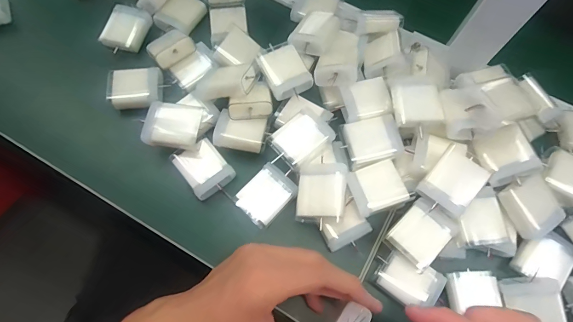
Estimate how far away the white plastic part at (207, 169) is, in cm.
33.0
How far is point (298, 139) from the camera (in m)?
0.32
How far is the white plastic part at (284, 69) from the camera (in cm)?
35.1
